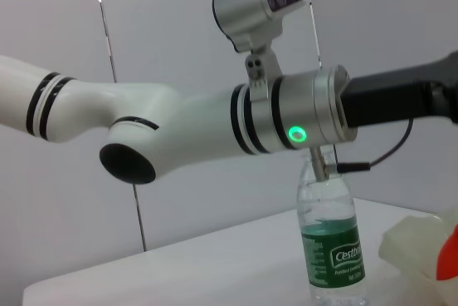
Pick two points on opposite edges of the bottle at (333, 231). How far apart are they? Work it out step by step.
Real size ≈ 5.6 cm
Opposite edges: (302, 237), (357, 228)
Size in the image = sqrt((357 - 302)^2 + (237 - 228)^2) = 56 px
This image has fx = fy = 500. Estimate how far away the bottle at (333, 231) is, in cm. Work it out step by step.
Depth = focal length * real size / size in the image = 500 * 5.6 / 56 = 50.0 cm
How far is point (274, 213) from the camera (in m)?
0.96
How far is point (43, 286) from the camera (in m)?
0.76
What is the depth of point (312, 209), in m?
0.51
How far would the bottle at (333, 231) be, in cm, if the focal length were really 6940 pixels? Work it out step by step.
Depth = focal length * real size / size in the image = 6940 * 5.6 / 56 = 694.0 cm
